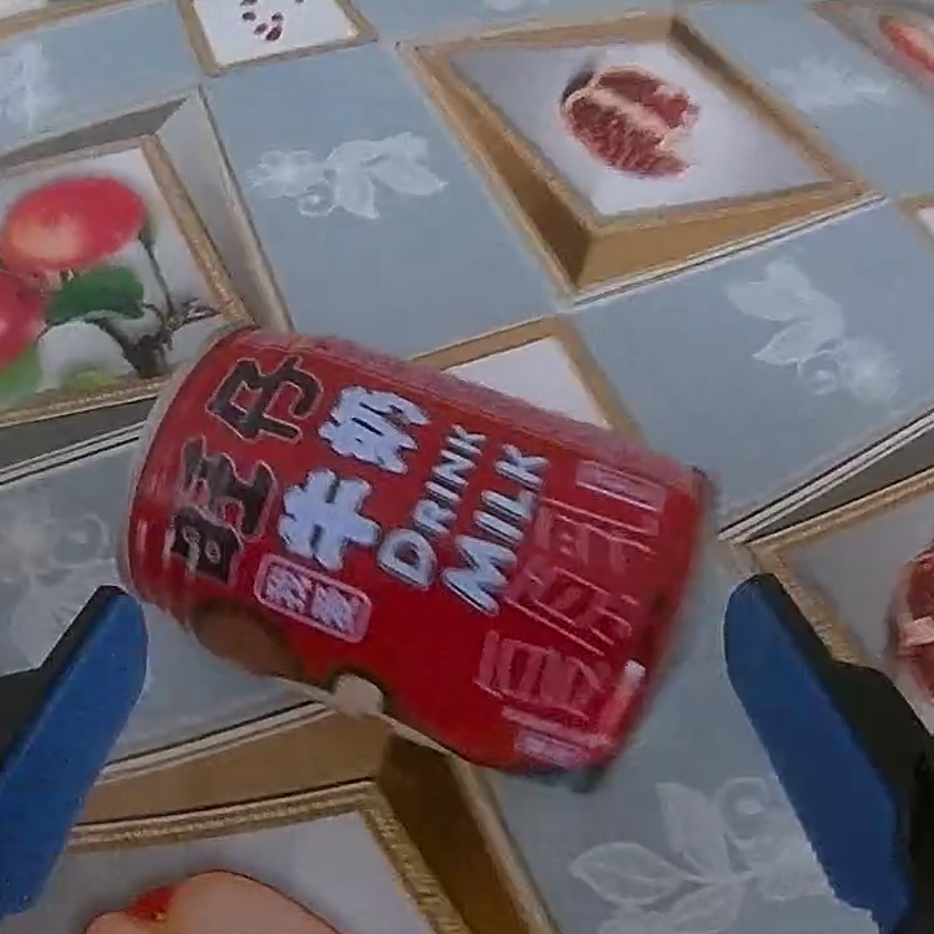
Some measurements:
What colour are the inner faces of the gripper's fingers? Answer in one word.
Blue

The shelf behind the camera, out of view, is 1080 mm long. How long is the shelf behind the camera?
The shelf is 1080 mm long.

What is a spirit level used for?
A spirit level is used to check whether a surface is perfectly horizontal or vertical.

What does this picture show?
A red drink can with Chinese and English writing lies on a patterned tablecloth between two blue gripper fingers.

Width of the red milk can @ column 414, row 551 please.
About 2.2 inches.

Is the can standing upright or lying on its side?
Lying on its side

